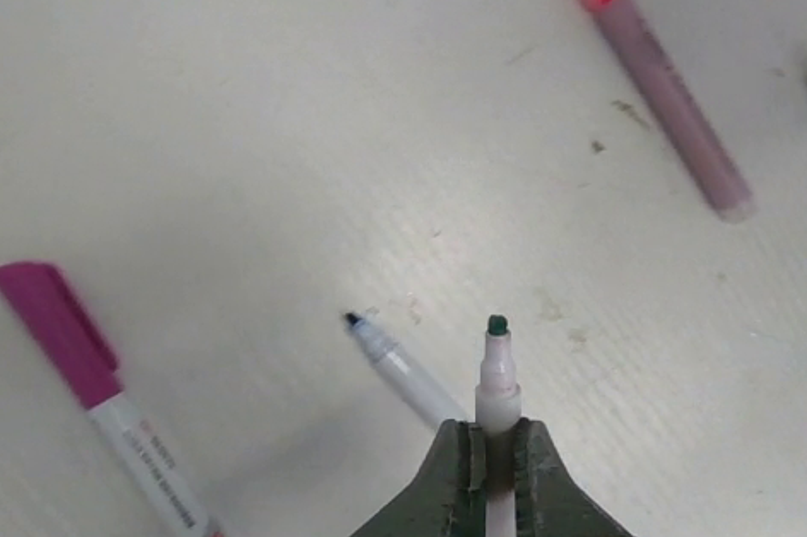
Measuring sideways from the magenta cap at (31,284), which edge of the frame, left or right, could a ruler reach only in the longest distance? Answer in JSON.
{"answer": "right"}
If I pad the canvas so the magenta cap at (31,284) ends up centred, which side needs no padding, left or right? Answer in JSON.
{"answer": "right"}
